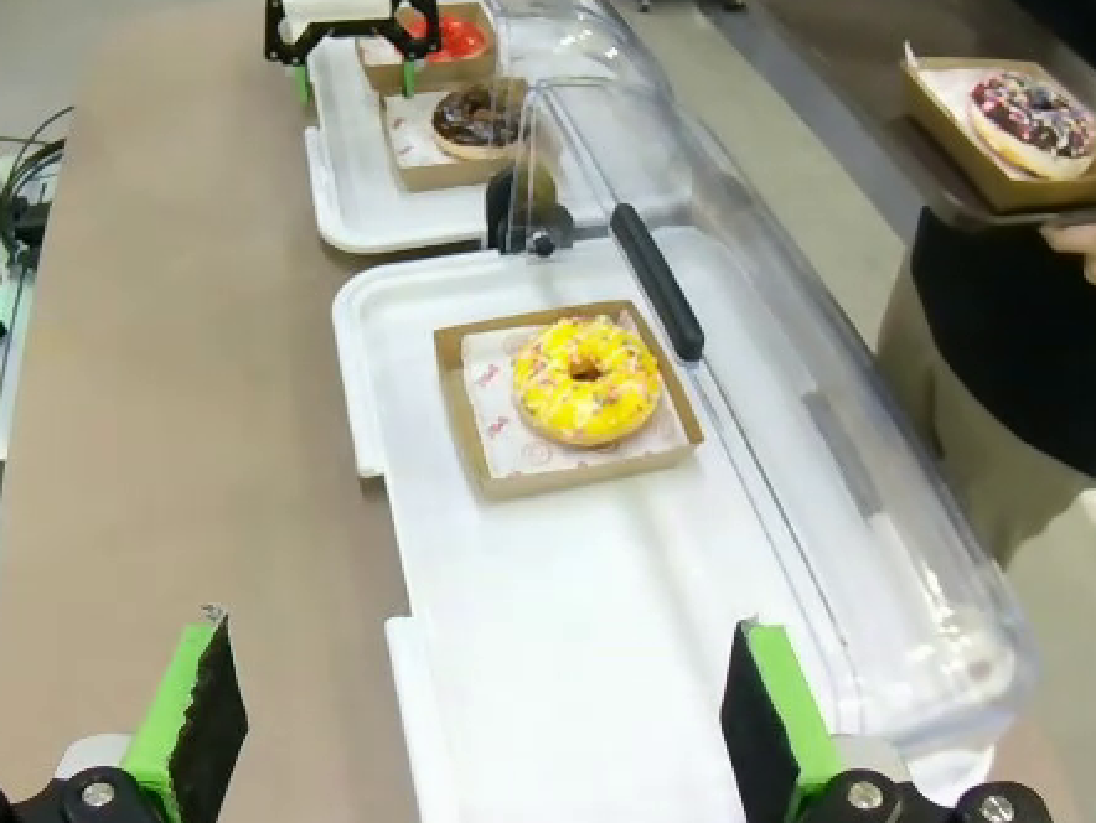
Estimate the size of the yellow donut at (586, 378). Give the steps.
True size ≈ 9.2 cm
Edge pixels: (514, 388), (657, 377)
Size in pixels = √((657 - 514)² + (388 - 377)²) = 143 px
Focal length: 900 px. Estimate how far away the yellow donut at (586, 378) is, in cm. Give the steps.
Depth = focal length · true size / size in pixels = 900 · 9.2 / 143 = 57.9 cm
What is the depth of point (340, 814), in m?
0.42
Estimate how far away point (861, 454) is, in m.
0.34
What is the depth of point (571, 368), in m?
0.57
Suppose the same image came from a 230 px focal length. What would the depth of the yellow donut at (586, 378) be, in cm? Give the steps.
Depth = focal length · true size / size in pixels = 230 · 9.2 / 143 = 14.8 cm
